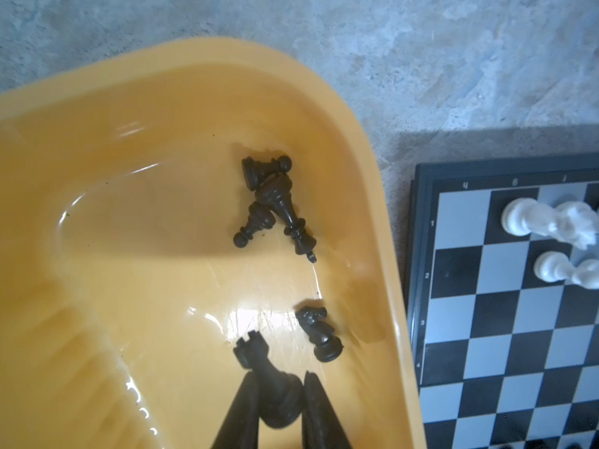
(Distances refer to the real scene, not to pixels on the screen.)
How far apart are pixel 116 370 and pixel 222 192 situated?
119 millimetres

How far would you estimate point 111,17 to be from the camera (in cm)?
11.2

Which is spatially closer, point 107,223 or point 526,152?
point 107,223

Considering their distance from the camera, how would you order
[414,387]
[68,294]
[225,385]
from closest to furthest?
[414,387] < [68,294] < [225,385]

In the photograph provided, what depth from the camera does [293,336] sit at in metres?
0.157

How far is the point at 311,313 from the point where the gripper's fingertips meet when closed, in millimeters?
62

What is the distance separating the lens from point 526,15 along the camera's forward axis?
0.480 feet

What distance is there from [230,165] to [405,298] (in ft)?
0.389

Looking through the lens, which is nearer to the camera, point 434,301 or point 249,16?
point 249,16

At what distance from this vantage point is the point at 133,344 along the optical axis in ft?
0.454

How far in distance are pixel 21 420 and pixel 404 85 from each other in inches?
8.87

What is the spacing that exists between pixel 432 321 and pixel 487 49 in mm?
140

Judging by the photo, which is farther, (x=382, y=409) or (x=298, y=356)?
(x=298, y=356)

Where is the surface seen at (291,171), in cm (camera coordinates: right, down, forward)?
(-0.5, -2.5, 13.2)

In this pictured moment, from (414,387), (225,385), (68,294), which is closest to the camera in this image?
(414,387)

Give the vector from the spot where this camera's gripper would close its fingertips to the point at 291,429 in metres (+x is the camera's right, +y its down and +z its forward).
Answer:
(0.003, 0.081, 0.081)

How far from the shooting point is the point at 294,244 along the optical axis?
145mm

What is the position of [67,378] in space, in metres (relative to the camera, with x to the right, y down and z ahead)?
(-0.114, 0.071, 0.110)

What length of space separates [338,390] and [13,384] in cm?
17.2

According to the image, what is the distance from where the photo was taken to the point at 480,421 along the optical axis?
6.79 inches

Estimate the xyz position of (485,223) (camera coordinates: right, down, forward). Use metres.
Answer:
(0.098, 0.000, 0.143)

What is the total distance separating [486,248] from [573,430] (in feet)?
0.524

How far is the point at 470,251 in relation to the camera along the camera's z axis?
0.145 meters

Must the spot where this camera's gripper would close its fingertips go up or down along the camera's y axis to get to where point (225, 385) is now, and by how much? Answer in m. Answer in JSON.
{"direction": "down", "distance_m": 0.043}

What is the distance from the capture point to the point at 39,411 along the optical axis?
94 millimetres

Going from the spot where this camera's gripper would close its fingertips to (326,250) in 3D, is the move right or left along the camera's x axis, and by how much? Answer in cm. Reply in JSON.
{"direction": "right", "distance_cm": 2.4}

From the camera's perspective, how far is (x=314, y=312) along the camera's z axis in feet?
0.494
